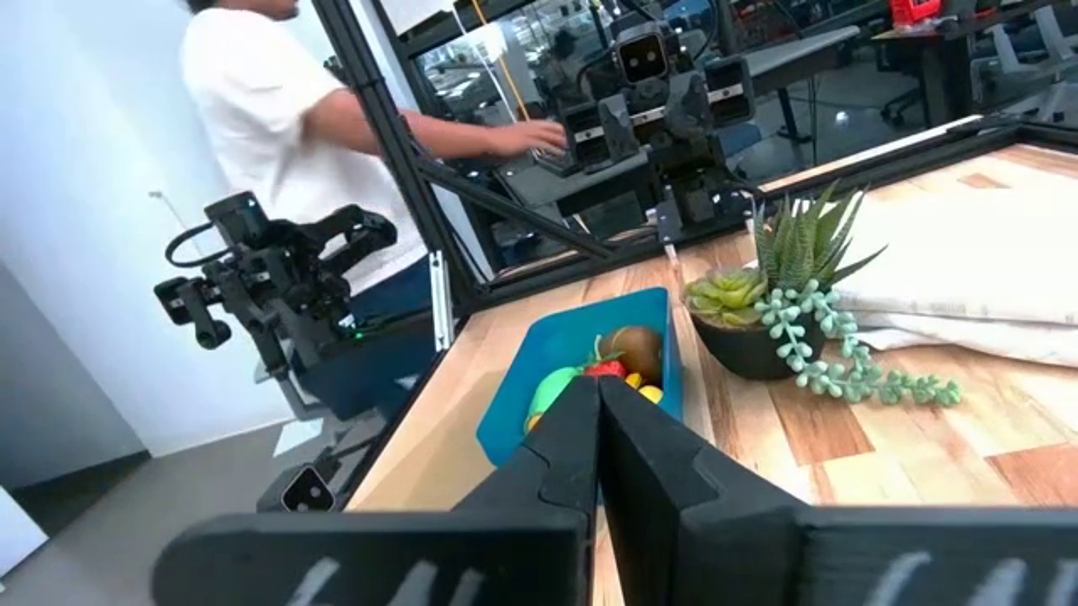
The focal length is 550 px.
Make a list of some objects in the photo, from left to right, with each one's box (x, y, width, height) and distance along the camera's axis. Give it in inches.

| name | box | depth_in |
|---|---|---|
| blue plastic bin | [477, 288, 205, 178] | 19.6 |
| brown kiwi fruit | [600, 327, 62, 58] | 17.0 |
| potted succulent plant | [686, 183, 274, 221] | 14.4 |
| white cloth | [835, 190, 243, 177] | 14.7 |
| gray office chair | [970, 7, 108, 114] | 113.5 |

